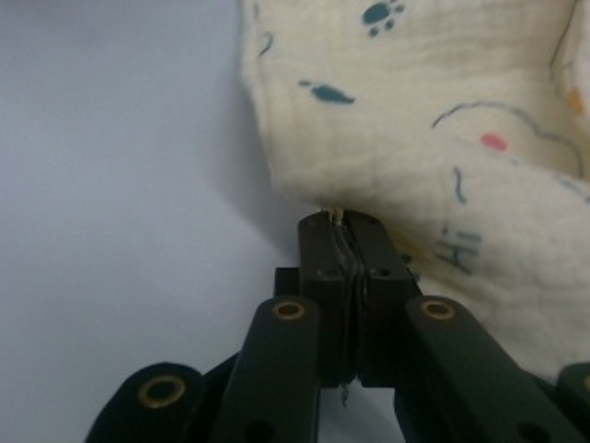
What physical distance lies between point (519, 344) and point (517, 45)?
0.295 ft

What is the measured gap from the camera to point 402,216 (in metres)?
0.09

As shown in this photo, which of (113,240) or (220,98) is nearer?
(113,240)

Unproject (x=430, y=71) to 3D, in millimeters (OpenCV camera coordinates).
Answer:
(43, -47, 125)

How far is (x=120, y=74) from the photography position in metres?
0.15

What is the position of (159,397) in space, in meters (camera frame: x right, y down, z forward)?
(-0.018, 0.024, 0.054)

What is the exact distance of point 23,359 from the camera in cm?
10.9

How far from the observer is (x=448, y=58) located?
0.410 ft

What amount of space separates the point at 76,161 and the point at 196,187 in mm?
42

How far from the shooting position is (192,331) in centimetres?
11.1

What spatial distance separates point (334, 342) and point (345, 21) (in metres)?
0.11

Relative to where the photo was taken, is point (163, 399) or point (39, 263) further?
point (39, 263)

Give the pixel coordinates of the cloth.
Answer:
(465, 139)

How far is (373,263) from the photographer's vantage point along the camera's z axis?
0.08 meters

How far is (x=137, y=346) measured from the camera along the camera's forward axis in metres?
0.11

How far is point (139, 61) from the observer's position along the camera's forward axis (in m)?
0.15

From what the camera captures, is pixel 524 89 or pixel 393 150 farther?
pixel 524 89

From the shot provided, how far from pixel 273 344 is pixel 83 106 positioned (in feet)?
0.40
